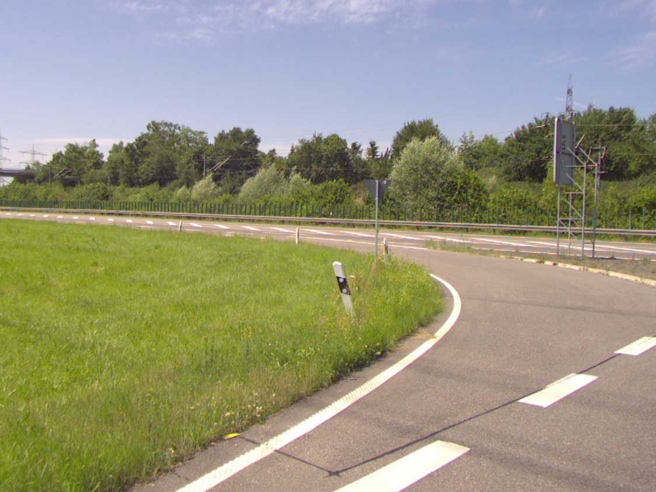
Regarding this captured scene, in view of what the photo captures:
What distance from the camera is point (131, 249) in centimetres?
2323

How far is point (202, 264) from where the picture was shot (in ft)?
67.2

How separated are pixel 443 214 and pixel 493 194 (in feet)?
12.8

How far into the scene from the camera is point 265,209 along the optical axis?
188 feet

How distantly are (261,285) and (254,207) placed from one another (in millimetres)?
43714

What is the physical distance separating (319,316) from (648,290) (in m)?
9.28

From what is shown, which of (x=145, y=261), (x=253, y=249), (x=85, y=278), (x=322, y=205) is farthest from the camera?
(x=322, y=205)

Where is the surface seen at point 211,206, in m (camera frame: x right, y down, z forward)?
(-12.70, -4.07, 61.93)

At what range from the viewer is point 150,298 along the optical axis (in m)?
12.0

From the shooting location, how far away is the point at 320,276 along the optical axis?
54.0 feet

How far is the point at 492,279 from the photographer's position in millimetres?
16690

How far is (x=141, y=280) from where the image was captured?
1505cm

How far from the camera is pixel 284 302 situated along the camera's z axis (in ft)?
38.3

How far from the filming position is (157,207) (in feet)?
221

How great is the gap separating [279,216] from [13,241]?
102ft

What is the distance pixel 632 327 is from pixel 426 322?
10.1ft

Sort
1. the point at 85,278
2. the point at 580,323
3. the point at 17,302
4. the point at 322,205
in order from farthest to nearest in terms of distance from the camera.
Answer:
the point at 322,205 > the point at 85,278 > the point at 17,302 > the point at 580,323

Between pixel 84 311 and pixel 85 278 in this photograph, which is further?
pixel 85 278

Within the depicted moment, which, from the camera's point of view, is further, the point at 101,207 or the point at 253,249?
the point at 101,207

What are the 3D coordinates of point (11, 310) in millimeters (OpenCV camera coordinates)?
(-5702, 1145, 9785)

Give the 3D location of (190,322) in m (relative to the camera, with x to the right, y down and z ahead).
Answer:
(-2.35, 1.25, 9.70)

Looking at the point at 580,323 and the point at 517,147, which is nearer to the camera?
the point at 580,323

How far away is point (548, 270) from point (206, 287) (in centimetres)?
1101
